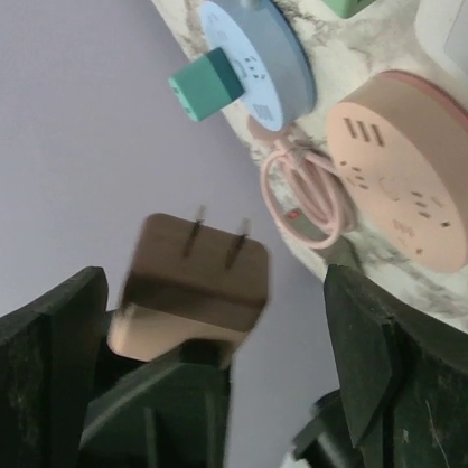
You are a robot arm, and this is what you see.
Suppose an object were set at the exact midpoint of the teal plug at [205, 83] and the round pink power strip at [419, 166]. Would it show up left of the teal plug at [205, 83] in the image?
No
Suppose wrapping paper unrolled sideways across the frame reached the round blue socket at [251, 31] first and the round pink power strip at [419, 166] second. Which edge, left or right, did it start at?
Left
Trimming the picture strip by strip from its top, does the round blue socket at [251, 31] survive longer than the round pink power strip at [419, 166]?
No
